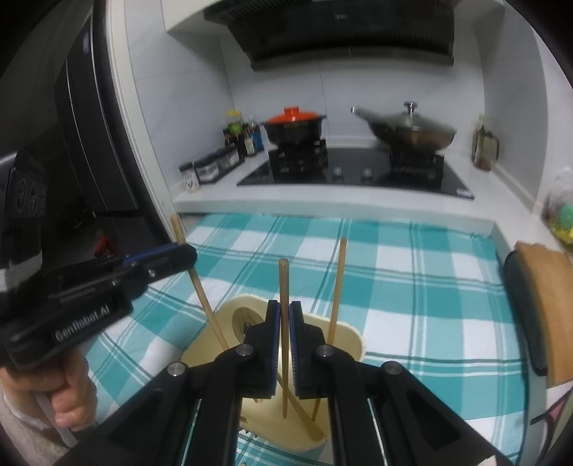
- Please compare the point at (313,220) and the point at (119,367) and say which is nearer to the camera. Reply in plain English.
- The point at (119,367) is closer to the camera.
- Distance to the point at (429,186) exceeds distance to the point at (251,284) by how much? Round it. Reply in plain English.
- Roughly 0.08m farther from the camera.
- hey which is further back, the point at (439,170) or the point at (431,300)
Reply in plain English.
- That would be the point at (439,170).
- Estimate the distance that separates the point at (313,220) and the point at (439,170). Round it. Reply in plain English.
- That's roughly 0.46m.
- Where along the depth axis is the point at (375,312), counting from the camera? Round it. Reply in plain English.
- About 0.33m from the camera.
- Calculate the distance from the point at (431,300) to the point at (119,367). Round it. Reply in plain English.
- Roughly 0.60m in a straight line.
